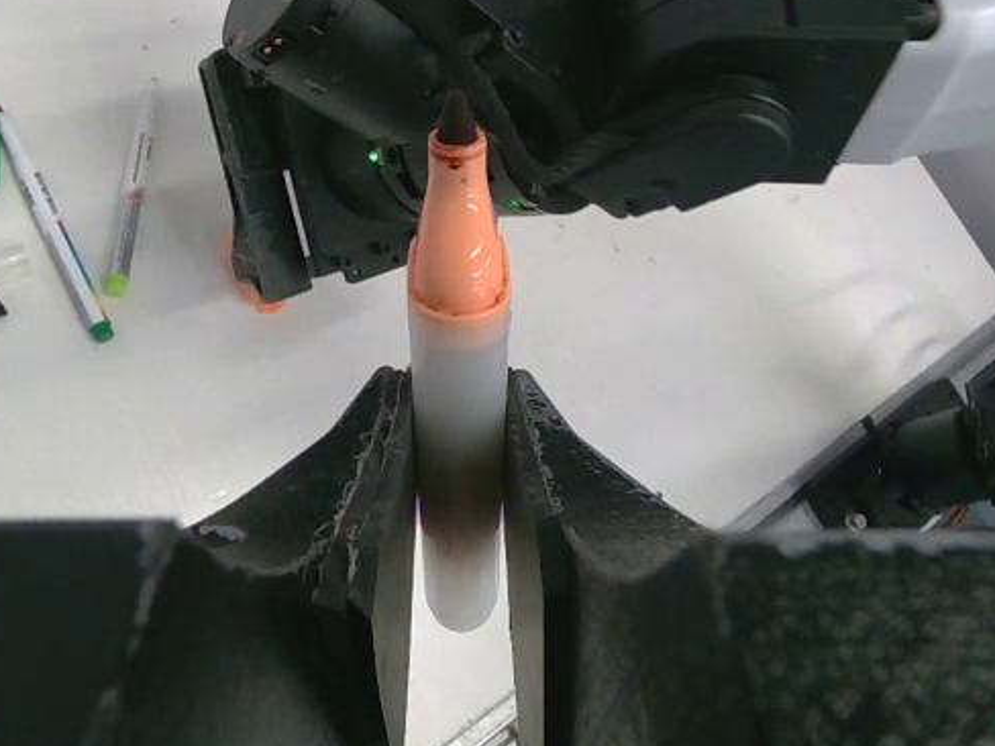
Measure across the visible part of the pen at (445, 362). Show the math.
True size ≈ 1.4 cm
Edge pixels: (410, 362), (506, 362)
Size in the image = 506 - 410 = 96 px
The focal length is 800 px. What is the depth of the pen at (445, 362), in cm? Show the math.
Distance from the camera = focal length * true size / size in the image = 800 * 1.4 / 96 = 11.7 cm
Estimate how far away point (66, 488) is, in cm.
34.6
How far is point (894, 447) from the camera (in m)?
0.55
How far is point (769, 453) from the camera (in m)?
0.53
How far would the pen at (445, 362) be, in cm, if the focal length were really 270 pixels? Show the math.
Distance from the camera = focal length * true size / size in the image = 270 * 1.4 / 96 = 3.9 cm
